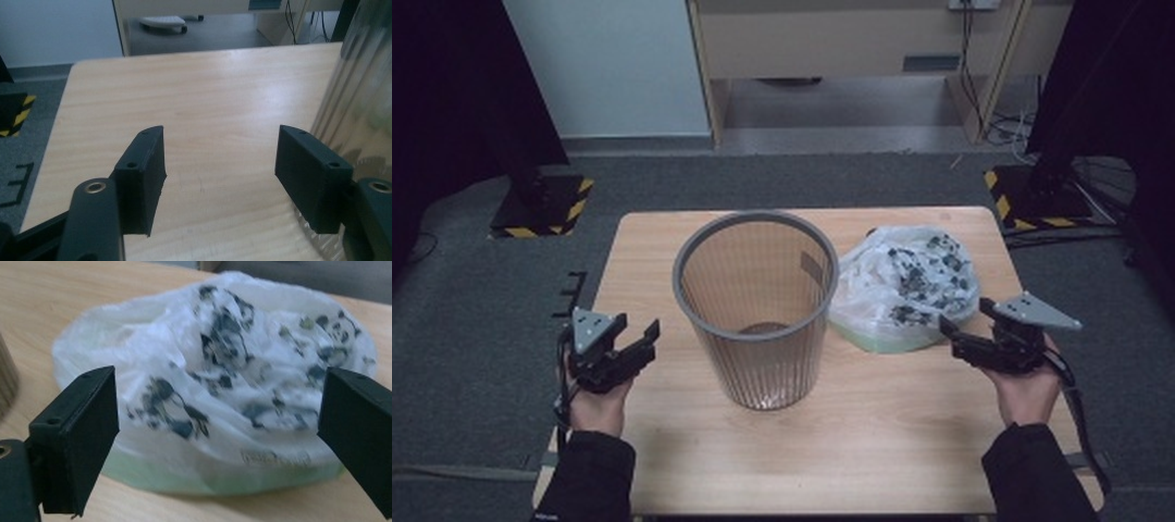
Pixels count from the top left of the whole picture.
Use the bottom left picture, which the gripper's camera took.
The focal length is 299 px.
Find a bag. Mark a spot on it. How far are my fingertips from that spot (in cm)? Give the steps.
Where the fingertips would meet: at (216, 382), depth ≈ 11.2 cm
Bag: at (225, 365), depth ≈ 23.0 cm
Forward = object depth − fingertip depth = 23.0 − 11.2 = 11.8 cm
Right of the fingertips ≈ 1.6 cm
Down from the fingertips ≈ -0.6 cm
Total distance = √(forward² + right² + down²) = √(11.8² + 1.6² + (-0.6)²) = 11.9 cm
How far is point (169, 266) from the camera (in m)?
0.496
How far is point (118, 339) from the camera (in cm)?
30.5
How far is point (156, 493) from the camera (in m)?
0.221
